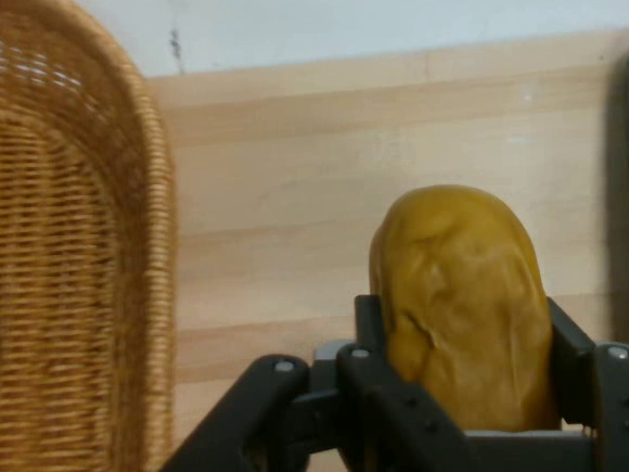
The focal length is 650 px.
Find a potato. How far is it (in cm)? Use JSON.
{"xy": [466, 304], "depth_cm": 14.9}
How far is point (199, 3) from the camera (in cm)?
37.1
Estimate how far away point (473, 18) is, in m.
0.36
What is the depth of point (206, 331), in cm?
31.3
